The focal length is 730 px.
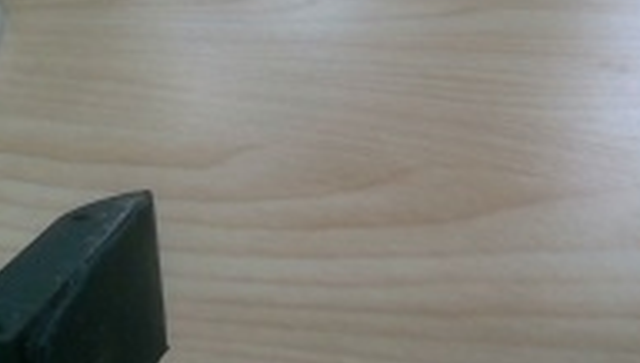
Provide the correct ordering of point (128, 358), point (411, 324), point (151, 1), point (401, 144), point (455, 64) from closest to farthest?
point (128, 358) < point (411, 324) < point (401, 144) < point (455, 64) < point (151, 1)

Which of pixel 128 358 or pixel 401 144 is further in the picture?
pixel 401 144

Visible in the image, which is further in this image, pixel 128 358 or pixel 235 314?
pixel 235 314

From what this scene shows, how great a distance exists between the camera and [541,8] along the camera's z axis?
26.7cm

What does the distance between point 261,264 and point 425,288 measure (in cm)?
4.3

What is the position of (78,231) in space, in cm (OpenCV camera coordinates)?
(-2.9, 0.6, 8.9)

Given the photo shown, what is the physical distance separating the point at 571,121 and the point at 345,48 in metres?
0.089

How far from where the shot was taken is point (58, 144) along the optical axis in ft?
0.797

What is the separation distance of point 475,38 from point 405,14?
33mm

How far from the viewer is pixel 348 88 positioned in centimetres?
24.4

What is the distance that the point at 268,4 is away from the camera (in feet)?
0.985

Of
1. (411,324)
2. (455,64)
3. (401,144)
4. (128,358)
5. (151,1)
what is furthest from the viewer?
(151,1)

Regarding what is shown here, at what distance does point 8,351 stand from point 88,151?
17.9 centimetres

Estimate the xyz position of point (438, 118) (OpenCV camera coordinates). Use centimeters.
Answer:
(3.7, -1.9, 22.4)

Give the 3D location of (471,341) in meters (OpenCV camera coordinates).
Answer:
(0.034, 0.036, 0.157)

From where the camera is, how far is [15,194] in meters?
0.226

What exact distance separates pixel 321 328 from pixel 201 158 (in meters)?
0.080

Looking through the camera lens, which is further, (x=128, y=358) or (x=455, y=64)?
(x=455, y=64)

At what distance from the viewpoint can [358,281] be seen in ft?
0.578

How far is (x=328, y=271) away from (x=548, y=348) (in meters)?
0.057

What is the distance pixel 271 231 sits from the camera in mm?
195

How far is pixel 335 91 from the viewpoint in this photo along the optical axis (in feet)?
0.799

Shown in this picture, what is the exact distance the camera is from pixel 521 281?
0.168 m
